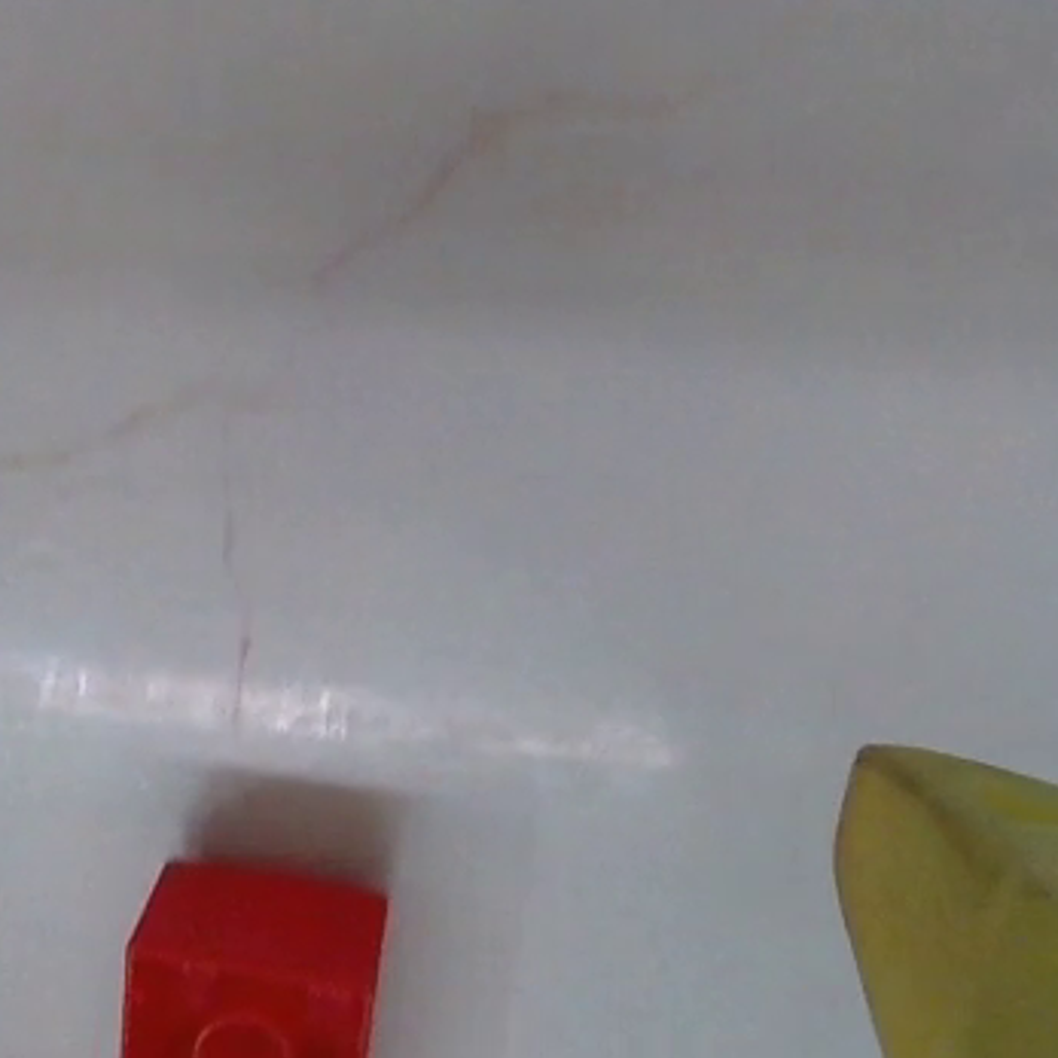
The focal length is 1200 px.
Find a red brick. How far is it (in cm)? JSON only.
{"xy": [260, 989], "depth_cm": 14.9}
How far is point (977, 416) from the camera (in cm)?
14.5
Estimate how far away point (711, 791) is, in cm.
15.9
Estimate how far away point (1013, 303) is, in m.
0.142
